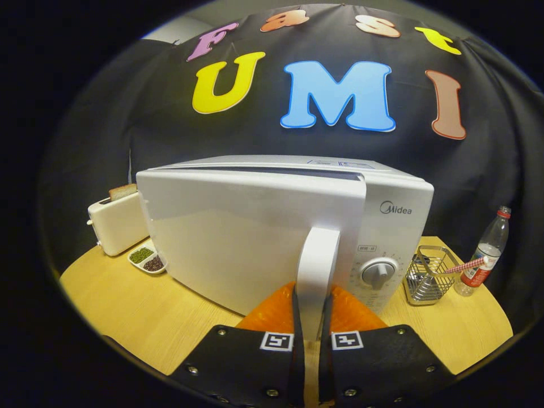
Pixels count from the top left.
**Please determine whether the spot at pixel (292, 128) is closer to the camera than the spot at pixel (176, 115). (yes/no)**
yes

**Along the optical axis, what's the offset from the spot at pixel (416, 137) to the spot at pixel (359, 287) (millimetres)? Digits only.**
-197

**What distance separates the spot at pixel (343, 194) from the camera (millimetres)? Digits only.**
104

